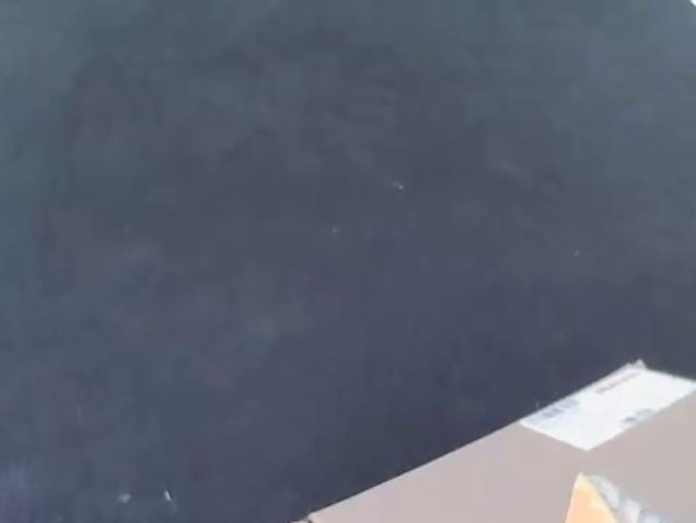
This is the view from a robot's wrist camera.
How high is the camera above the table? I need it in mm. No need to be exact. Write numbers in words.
Three hundred forty-nine millimetres
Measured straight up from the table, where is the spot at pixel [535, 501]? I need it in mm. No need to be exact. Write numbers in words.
One hundred fourteen millimetres
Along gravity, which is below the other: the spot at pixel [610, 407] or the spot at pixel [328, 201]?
The spot at pixel [328, 201]
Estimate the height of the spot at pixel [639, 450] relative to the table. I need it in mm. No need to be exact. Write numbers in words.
One hundred eighteen millimetres
